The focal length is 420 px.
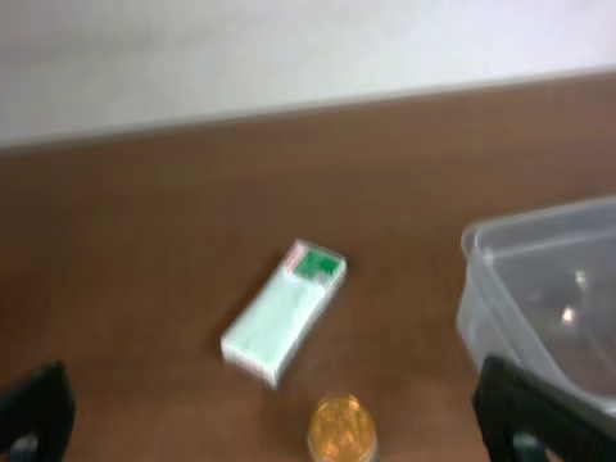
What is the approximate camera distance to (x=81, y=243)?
46.6cm

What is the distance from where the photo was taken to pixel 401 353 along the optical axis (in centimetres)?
34.1

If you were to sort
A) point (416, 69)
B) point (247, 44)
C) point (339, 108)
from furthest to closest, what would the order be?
point (339, 108), point (416, 69), point (247, 44)

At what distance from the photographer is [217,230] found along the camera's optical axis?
0.467 meters

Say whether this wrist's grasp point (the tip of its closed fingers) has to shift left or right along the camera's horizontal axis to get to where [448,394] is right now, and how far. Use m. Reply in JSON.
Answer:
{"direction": "right", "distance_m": 0.111}

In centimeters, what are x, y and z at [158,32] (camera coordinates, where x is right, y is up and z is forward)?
(-19.7, 26.1, 53.4)

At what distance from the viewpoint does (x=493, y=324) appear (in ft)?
0.932

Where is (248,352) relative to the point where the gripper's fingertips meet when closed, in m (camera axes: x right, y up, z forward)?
(-0.038, -0.058, 0.220)

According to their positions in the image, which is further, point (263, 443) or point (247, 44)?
point (247, 44)

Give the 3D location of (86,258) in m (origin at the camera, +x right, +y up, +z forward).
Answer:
(-0.247, -0.031, 0.447)

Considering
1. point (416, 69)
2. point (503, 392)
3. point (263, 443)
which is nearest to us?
point (503, 392)

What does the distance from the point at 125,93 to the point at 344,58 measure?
0.316 metres

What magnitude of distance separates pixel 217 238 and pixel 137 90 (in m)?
0.285

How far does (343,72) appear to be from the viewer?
1.945ft

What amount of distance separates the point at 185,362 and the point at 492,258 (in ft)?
0.841

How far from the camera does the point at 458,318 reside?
0.351 m

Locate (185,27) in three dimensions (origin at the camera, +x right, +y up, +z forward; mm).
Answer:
(-161, 266, 533)

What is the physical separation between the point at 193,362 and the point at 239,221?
0.180m

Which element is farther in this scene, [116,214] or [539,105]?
[539,105]

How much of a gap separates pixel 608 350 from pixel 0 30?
745 millimetres

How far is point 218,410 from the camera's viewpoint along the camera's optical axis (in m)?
0.314

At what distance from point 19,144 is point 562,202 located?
754 mm

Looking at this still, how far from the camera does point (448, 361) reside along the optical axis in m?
0.334

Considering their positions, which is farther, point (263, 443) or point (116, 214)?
point (116, 214)

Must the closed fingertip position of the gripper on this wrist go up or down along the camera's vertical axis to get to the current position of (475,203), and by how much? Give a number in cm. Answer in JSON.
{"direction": "up", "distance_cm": 6.4}

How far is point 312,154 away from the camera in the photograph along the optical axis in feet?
1.862

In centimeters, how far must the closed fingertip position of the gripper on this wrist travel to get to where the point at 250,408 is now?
24.4
